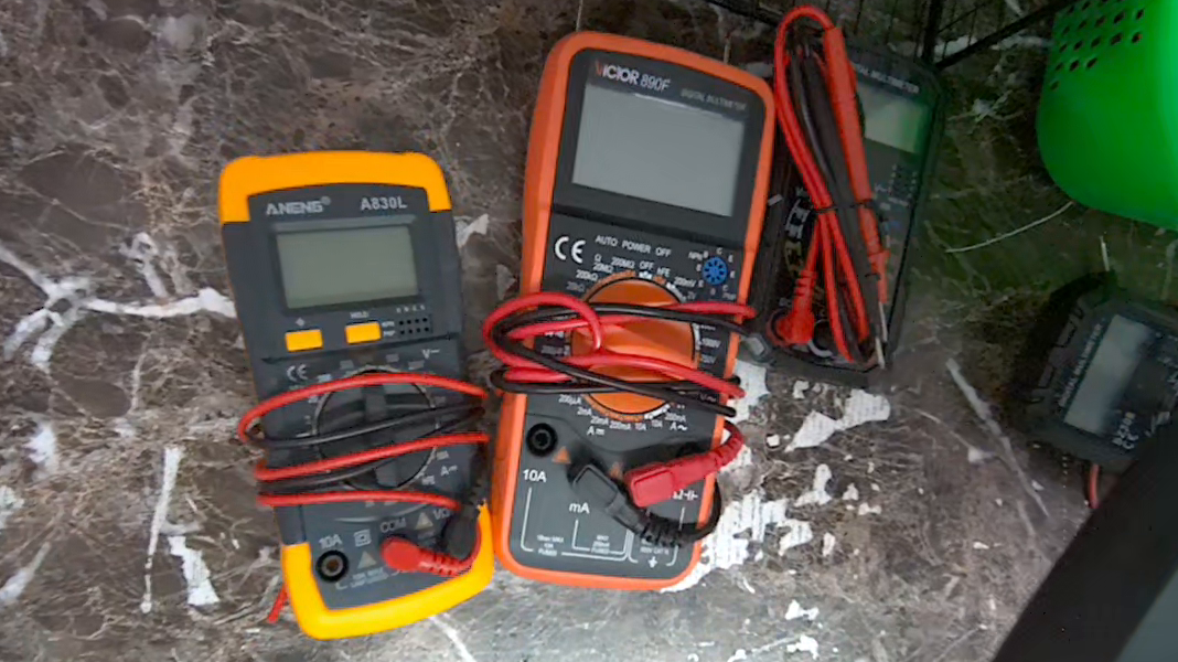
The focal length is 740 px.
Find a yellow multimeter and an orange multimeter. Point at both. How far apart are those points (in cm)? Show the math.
Yellow multimeter: pixel (364, 424), depth ~ 22.3 cm
Orange multimeter: pixel (629, 313), depth ~ 23.7 cm
Gap in the image plane ~ 8.6 cm
Depth gap = 23.7 - 22.3 = 1.4 cm
Total distance = sqrt(gap in the image plane**2 + depth gap**2) = sqrt(8.6**2 + 1.4**2) = 8.7 cm
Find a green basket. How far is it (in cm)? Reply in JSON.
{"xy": [1143, 134], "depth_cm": 24.0}
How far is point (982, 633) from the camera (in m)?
0.34
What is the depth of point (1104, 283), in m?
0.30
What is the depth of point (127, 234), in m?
0.25
